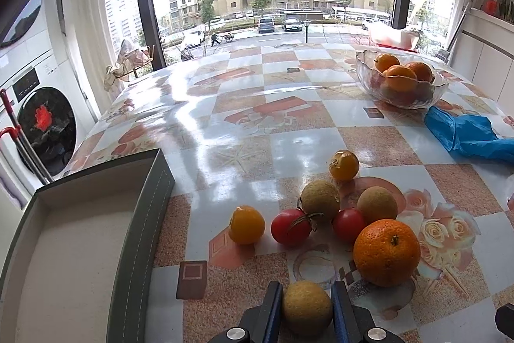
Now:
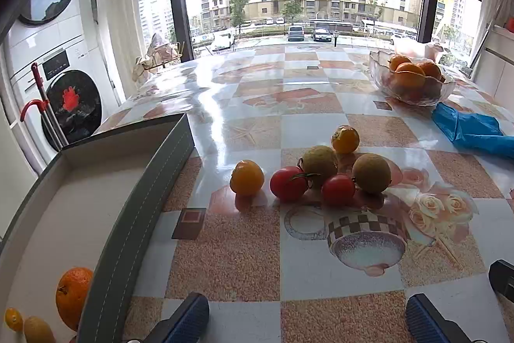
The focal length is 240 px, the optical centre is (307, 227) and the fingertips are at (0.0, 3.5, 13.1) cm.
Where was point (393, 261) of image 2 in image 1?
[405, 301]
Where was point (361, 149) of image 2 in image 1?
[361, 173]
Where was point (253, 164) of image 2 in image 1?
[250, 209]
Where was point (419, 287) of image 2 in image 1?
[430, 323]
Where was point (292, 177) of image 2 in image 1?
[294, 222]
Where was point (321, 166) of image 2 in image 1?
[322, 204]
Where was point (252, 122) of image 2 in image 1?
[238, 146]
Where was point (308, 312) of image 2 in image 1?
out of view
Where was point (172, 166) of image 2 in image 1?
[157, 210]
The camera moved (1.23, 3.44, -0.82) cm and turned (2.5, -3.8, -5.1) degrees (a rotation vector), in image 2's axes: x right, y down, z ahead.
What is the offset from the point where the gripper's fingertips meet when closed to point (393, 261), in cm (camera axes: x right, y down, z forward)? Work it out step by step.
In image 1: (405, 301)
Lens distortion: too large to triangulate
Depth ≈ 12.9 cm
Right of the camera ≈ 4.9 cm
Down from the camera ≈ 1.9 cm
Offset = (right, down, depth) − fingertips = (4.9, 1.9, 12.9) − (0.0, 3.5, 13.1) = (4.9, -1.6, -0.2) cm
Between the fingers? maybe
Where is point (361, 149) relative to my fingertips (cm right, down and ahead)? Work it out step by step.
In image 1: (361, 173)
Lens distortion: small
With the camera's turn undone = (361, 173) rotated by (-2.5, 3.8, 5.1) degrees = (382, 189)
Disparity in y = 189 − 149 = 40 px
Pixels from centre = 189 − 227 = -38 px
Depth = (focal length × move down − pixels from centre × move ahead) ÷ disparity = (240 × 3.44 − (-38) × (-0.82)) ÷ 40 = (825.6 − 31.16) ÷ 40 = 794.44 ÷ 40 = 19.9 cm
Right of the camera ≈ 4.8 cm
Down from the camera ≈ -6.8 cm
Offset = (right, down, depth) − fingertips = (4.8, -6.8, 19.9) − (0.0, 3.5, 13.1) = (4.8, -10.3, 6.8) cm
Between the fingers? no
